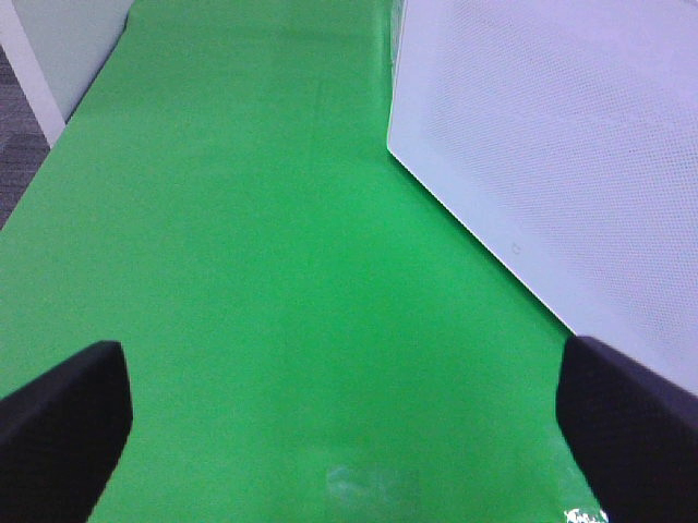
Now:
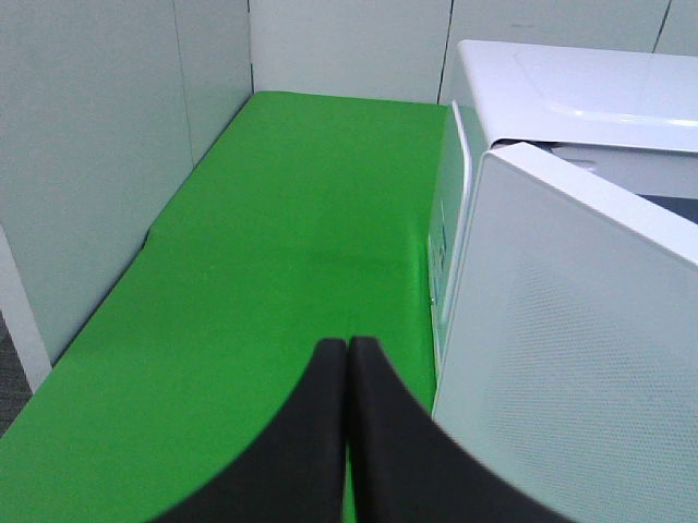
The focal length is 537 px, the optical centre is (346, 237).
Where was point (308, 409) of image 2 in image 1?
on the gripper
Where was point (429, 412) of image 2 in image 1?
[385, 141]
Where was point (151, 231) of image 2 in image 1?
[130, 14]
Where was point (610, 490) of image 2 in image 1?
[505, 147]
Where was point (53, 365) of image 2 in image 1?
[66, 122]
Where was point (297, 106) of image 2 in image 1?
out of view
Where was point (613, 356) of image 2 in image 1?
[509, 34]
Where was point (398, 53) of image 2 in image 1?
out of view
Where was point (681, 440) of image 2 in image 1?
[548, 85]
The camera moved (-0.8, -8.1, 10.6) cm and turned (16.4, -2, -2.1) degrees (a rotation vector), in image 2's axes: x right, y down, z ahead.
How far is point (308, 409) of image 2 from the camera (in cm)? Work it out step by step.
Same point in image 1: it moves with the camera, so can't triangulate
Depth by eye ≈ 8.7 cm
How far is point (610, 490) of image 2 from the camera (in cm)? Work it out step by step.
Same point in image 1: (505, 147)
Lens distortion: small
Corrected for the turn = (505, 147) rotated by (-16.4, 2, 2.1) degrees = (525, 308)
Shift in y = 308 − 490 = -182 px
Pixels from centre = 308 − 237 = 71 px
Depth = (focal length × move down − pixels from centre × move ahead) / shift = (537 × (-8.1) − 71 × 10.6) / (-182) = (-4349.7 − 752.6) / (-182) = -5102.3 / (-182) = 28.0 cm
